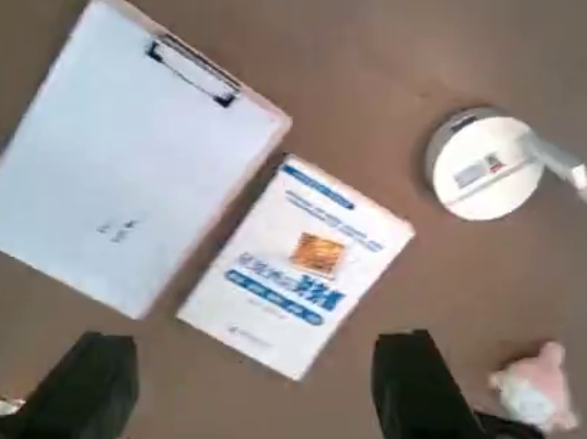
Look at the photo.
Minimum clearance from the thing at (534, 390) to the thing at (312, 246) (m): 0.220
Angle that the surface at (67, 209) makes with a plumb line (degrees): 89
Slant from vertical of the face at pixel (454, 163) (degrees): 89
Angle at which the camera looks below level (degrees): 62
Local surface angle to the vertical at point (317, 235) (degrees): 88
